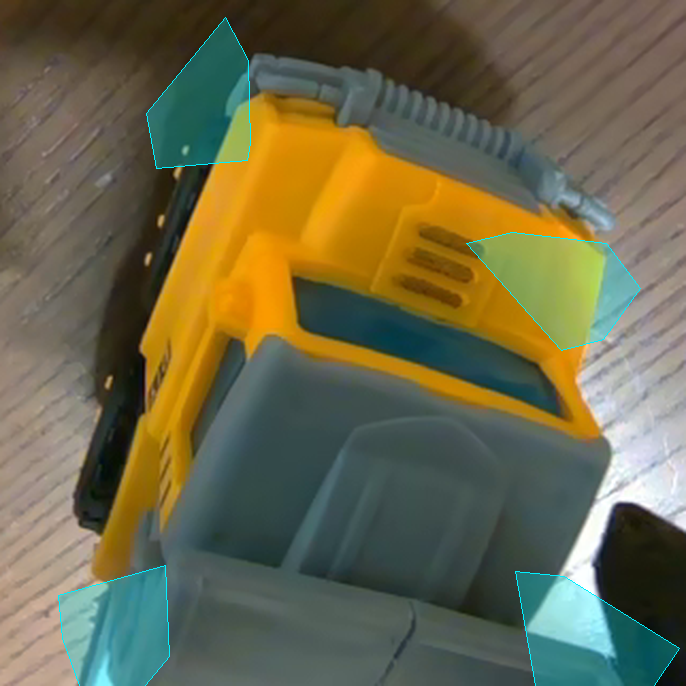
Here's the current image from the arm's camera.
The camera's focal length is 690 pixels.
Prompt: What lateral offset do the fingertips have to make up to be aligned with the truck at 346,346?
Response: right: 0.7 centimetres

